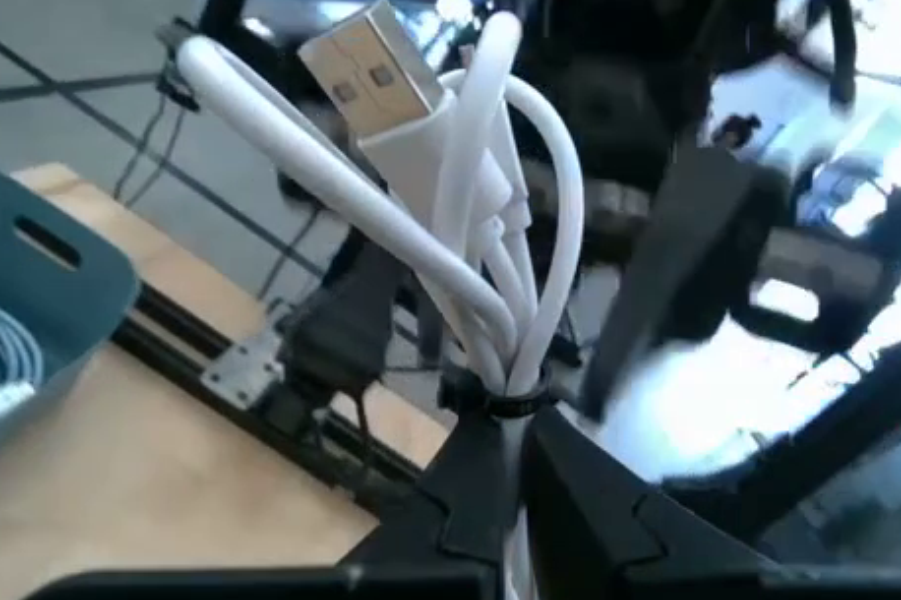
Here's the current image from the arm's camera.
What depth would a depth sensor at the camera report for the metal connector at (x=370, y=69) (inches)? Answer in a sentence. The depth is 3.4 in.
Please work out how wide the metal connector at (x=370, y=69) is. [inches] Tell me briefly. roughly 0.5 in
